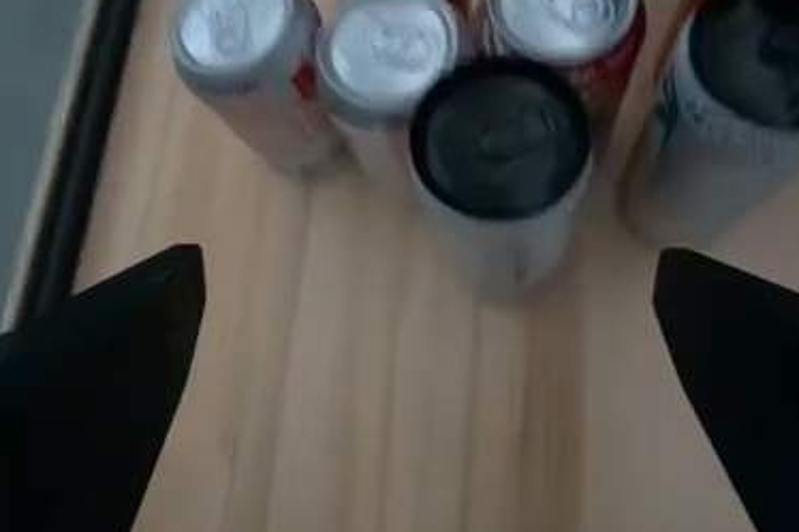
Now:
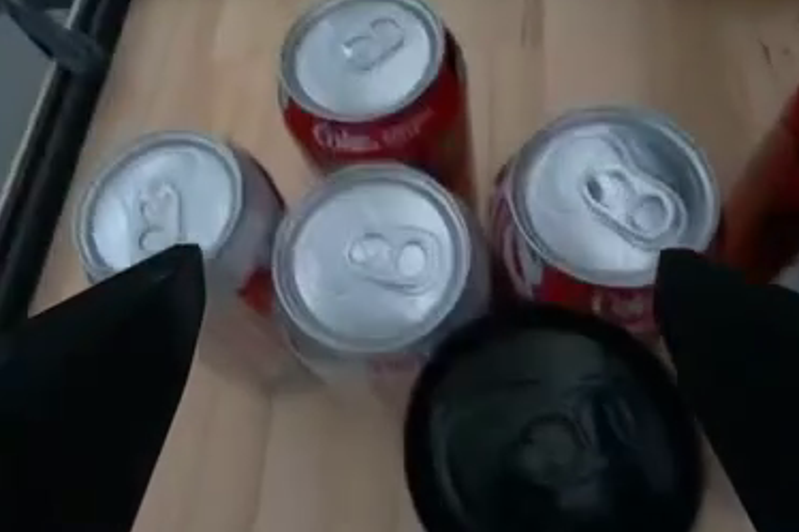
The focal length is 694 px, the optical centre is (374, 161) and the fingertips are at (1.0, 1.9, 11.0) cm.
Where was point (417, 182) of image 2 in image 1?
out of view
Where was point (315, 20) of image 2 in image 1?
out of view
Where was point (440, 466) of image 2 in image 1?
[431, 150]
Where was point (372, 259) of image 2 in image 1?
[389, 46]
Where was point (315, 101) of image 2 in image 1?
out of view
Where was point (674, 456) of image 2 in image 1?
[576, 140]
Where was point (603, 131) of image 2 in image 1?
out of view
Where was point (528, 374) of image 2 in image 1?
[489, 100]
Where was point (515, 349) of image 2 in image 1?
[483, 87]
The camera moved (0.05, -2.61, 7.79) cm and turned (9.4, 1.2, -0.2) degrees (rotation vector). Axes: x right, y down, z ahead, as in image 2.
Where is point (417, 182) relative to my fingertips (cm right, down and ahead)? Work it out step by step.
Same point in image 1: out of view, so can't triangulate
Estimated depth ≈ 19.5 cm
Right of the camera = (x - centre x) * depth / focal length = (417 - 374) * 19.5 / 694 = 1.2 cm
Down from the camera = (y - centre y) * depth / focal length = (182 - 161) * 19.5 / 694 = 0.6 cm
From the fingertips = (right, down, depth) - fingertips = (1.2, 0.6, 19.5) - (1.0, 1.9, 11.0) = (0.2, -1.3, 8.5) cm
Would the fingertips close on that exact spot? no
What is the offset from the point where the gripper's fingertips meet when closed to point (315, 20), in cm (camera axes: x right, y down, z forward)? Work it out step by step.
Same point in image 1: out of view, so can't triangulate
Estimated depth ≈ 22.9 cm
Right of the camera = (x - centre x) * depth / focal length = (315 - 374) * 22.9 / 694 = -1.9 cm
Down from the camera = (y - centre y) * depth / focal length = (20 - 161) * 22.9 / 694 = -4.7 cm
From the fingertips = (right, down, depth) - fingertips = (-1.9, -4.7, 22.9) - (1.0, 1.9, 11.0) = (-2.9, -6.6, 11.9) cm
Would the fingertips close on that exact spot? no
